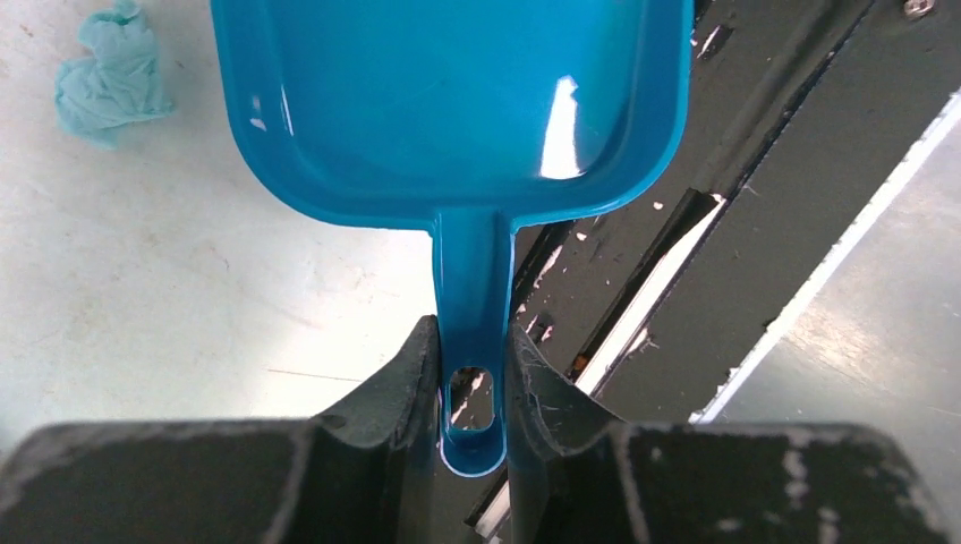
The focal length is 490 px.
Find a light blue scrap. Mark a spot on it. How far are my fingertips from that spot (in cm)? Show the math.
Where the fingertips would meet: pixel (478, 332), depth ≈ 14.9 cm
Light blue scrap: pixel (112, 79), depth ≈ 18.8 cm
Ahead = object depth - fingertip depth = 18.8 - 14.9 = 3.9 cm
Right of the fingertips ≈ -14.3 cm
Down from the fingertips ≈ -9.3 cm
Straight-line distance = √(ahead² + right² + down²) = √(3.9² + (-14.3)² + (-9.3)²) = 17.5 cm
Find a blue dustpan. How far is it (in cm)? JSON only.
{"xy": [453, 102], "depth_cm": 13.2}
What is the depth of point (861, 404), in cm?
26.7
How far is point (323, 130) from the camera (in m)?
0.130
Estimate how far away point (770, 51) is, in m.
0.210
